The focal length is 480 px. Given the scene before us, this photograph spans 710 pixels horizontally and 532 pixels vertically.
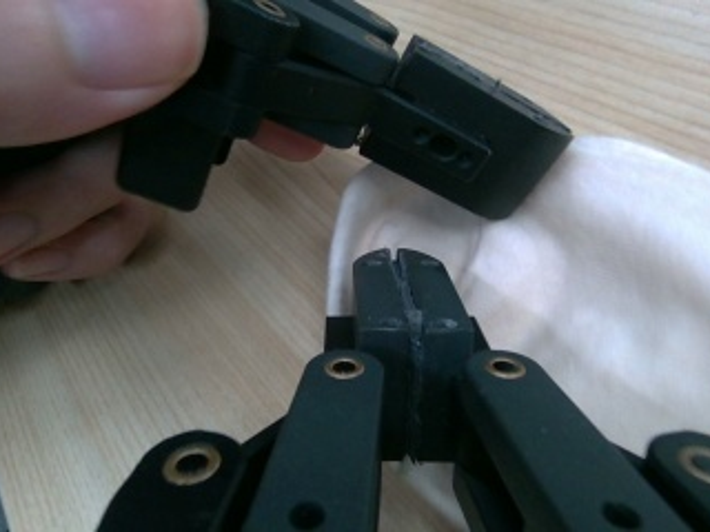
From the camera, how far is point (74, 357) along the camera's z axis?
0.139 meters

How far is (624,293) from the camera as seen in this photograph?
102 millimetres

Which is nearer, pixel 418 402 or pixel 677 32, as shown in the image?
pixel 418 402

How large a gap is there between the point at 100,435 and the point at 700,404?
5.31 inches

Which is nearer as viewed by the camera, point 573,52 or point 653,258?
point 653,258

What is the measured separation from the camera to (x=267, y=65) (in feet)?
0.225

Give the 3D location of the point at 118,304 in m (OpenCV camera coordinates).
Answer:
(-0.071, 0.012, 0.145)

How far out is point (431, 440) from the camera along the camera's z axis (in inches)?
3.62

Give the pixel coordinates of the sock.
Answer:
(664,300)

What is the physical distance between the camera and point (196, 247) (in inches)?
5.80

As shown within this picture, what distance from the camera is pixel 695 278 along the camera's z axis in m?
0.100

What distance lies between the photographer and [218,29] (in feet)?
0.210

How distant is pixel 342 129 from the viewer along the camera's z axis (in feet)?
0.277

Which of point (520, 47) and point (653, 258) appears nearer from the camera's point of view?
point (653, 258)

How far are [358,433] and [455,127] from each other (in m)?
0.064

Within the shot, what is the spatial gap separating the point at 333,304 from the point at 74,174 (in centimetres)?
6.2

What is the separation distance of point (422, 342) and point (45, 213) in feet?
0.240

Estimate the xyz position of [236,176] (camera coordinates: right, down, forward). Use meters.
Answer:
(-0.039, -0.029, 0.158)
